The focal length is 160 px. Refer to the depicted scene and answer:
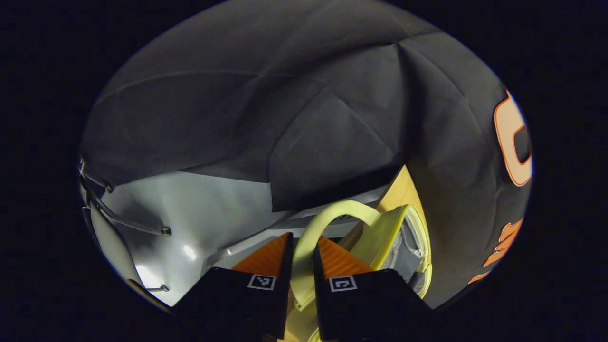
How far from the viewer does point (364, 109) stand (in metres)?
0.475

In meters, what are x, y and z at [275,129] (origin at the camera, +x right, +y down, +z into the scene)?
(-0.123, -0.227, 0.651)

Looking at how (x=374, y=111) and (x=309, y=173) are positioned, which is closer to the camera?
(x=374, y=111)

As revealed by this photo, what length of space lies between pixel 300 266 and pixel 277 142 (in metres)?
0.713

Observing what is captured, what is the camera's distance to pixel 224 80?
1.012 ft

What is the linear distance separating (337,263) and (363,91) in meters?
0.559

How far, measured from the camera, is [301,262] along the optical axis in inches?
4.59

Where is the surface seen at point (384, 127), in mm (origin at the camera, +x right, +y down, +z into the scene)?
(301, -196, 476)

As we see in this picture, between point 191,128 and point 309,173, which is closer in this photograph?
point 191,128

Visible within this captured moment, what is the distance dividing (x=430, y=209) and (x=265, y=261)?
0.689m

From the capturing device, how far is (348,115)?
519 millimetres

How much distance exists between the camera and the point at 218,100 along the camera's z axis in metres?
0.374

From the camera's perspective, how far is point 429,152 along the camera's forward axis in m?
0.395

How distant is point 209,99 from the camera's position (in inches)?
13.68

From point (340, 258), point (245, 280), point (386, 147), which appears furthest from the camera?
point (386, 147)

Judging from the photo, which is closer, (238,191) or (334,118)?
(334,118)

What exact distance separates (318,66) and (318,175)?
1.853 feet

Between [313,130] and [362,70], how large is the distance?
0.360 meters

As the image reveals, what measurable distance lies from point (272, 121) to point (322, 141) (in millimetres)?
237

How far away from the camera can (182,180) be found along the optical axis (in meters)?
0.802

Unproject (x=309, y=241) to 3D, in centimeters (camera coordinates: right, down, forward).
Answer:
(0.6, 7.1, 12.8)

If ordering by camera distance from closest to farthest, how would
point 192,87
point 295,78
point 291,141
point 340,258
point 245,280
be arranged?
point 245,280
point 340,258
point 192,87
point 295,78
point 291,141

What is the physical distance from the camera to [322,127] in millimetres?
606
